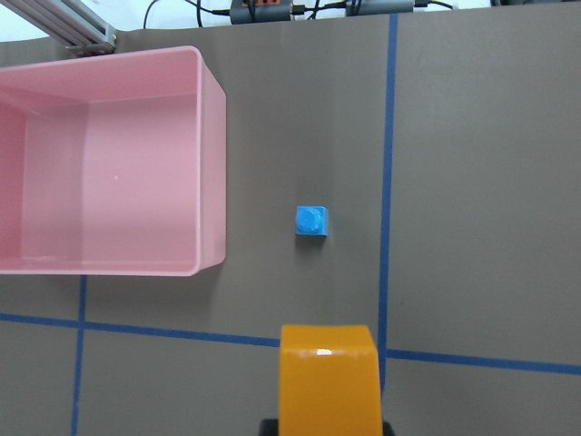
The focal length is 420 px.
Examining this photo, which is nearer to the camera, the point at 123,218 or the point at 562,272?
the point at 562,272

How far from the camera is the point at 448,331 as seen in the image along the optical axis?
46.8 cm

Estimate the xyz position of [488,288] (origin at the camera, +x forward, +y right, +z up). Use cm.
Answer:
(46.3, 21.8, -7.9)

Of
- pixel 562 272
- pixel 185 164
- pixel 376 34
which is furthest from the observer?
pixel 185 164

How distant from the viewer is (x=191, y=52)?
1.480 feet

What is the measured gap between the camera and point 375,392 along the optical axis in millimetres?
130

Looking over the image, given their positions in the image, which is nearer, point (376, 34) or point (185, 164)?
point (376, 34)

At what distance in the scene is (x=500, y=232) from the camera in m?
0.465

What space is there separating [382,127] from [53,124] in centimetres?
45.4

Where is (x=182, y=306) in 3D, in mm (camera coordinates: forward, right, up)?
(533, -138, -114)

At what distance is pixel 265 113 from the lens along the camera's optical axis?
0.531 meters

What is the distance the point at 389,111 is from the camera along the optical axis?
50.0cm

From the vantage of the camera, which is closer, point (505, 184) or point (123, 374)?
point (505, 184)

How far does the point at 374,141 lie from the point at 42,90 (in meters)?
0.434

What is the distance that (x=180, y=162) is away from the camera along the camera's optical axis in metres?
0.547

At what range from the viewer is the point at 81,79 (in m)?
0.517

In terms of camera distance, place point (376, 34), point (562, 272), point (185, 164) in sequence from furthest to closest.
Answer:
point (185, 164) → point (376, 34) → point (562, 272)

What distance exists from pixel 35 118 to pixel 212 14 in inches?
12.16

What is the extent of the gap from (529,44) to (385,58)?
6.31 inches

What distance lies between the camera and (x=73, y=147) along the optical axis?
0.581m

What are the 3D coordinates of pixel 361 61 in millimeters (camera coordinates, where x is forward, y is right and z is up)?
(512, 85, 189)

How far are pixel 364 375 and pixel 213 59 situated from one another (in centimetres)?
50.7

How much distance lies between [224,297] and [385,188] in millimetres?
237
